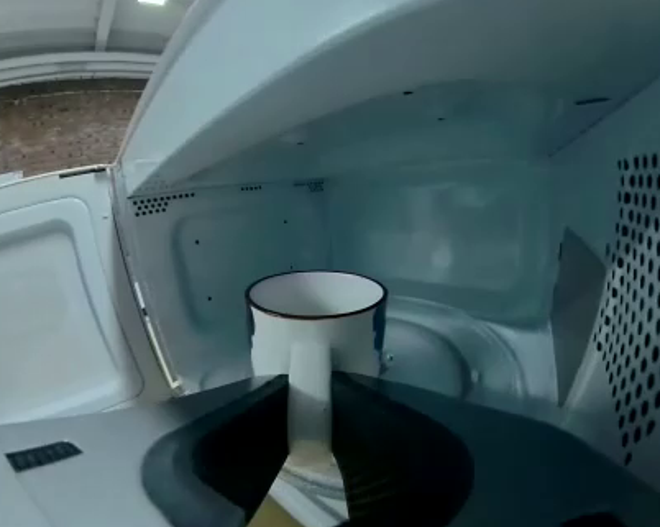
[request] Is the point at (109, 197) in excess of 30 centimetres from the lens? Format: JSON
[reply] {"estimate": false}
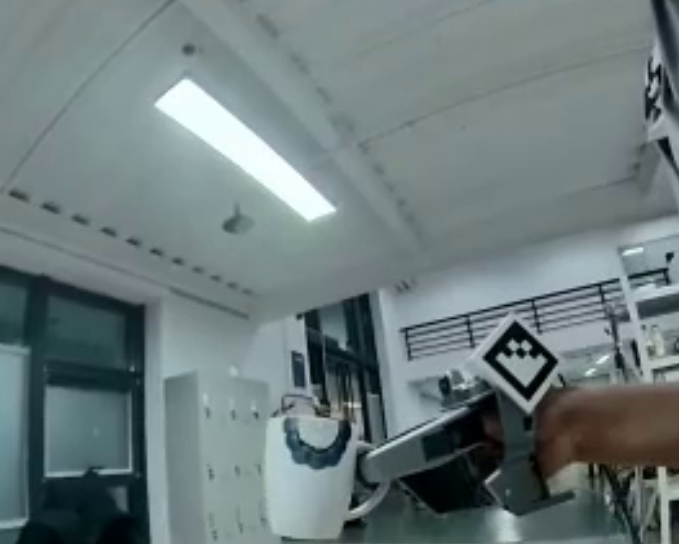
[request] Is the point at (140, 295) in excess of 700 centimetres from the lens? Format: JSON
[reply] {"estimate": false}
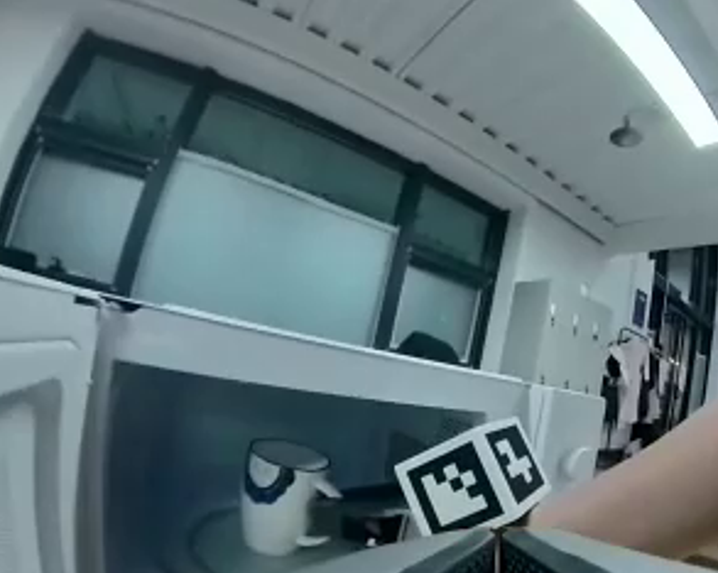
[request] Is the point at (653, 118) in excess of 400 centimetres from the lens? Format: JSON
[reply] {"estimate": false}
